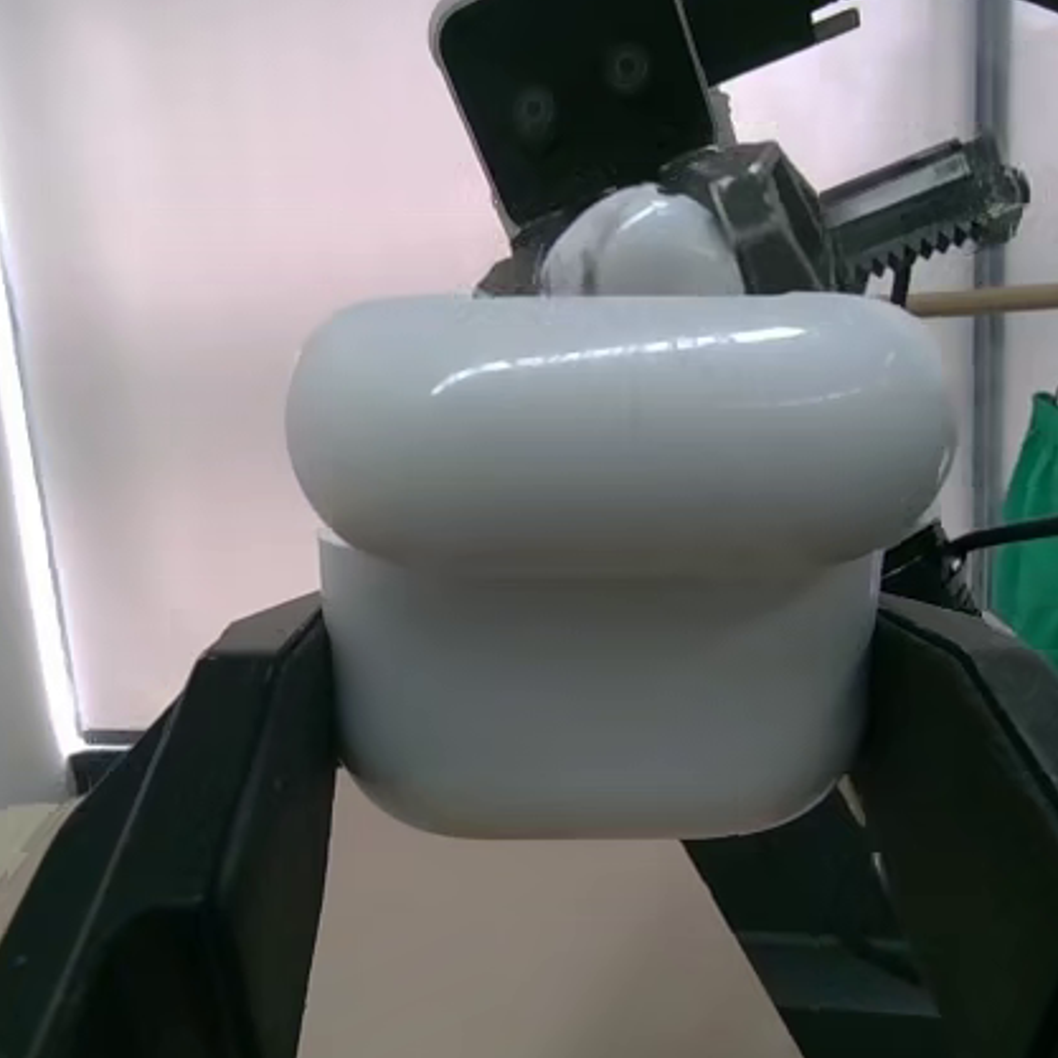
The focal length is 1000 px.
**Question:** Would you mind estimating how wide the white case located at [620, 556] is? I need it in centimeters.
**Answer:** Around 4.8 centimeters, I'd say.

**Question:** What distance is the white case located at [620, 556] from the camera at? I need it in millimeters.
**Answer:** The depth is 77 millimeters.

